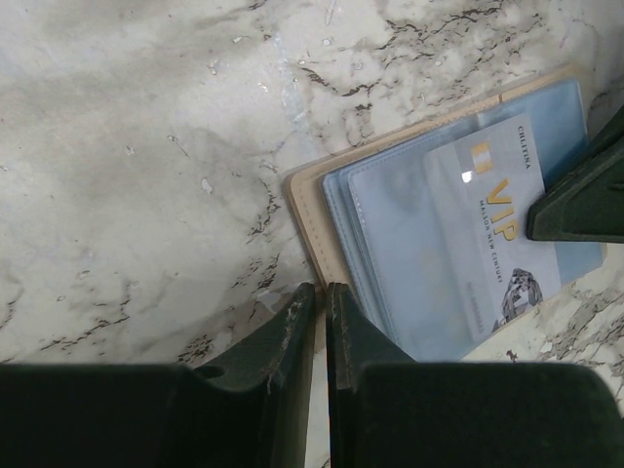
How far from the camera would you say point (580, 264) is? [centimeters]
roughly 19.6 centimeters
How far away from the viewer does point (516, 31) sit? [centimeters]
roughly 18.0 centimeters
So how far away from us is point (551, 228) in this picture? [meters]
roughly 0.172 meters
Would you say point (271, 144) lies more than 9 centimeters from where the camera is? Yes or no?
yes
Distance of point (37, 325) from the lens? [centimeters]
roughly 12.3 centimeters
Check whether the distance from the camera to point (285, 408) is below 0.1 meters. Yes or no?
yes
